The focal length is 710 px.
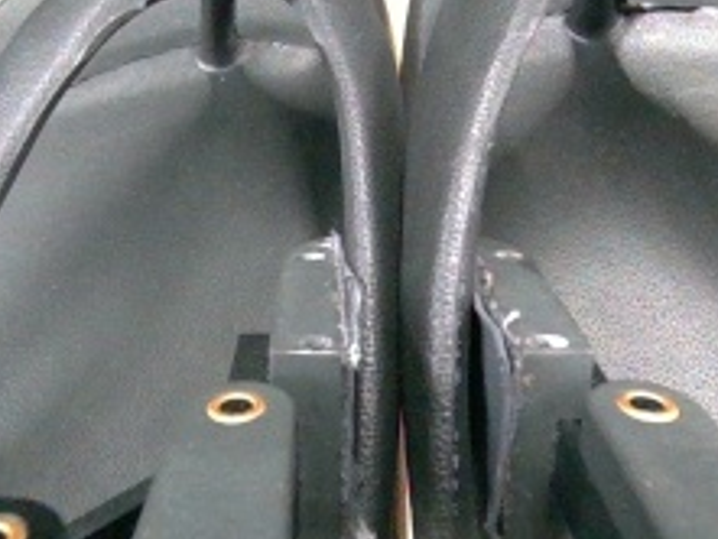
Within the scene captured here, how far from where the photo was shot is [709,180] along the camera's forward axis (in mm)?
167

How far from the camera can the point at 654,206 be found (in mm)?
163

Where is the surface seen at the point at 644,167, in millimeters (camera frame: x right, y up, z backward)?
(68, 24, -168)

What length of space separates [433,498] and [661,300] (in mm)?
81

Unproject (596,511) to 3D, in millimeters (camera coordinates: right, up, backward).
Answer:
(23, -23, -69)

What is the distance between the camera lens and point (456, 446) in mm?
87

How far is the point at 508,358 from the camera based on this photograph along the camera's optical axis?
0.256 feet

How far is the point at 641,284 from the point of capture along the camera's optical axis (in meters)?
0.147

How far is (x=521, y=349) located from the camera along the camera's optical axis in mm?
76

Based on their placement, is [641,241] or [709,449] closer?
[709,449]

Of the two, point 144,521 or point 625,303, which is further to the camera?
point 625,303

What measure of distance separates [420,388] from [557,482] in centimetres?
2.0

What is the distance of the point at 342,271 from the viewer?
95mm

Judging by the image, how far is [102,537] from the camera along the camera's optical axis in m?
0.065

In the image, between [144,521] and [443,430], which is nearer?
[144,521]

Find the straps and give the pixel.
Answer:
(371,115)

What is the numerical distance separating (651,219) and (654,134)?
25 millimetres

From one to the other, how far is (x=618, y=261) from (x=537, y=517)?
0.085 m
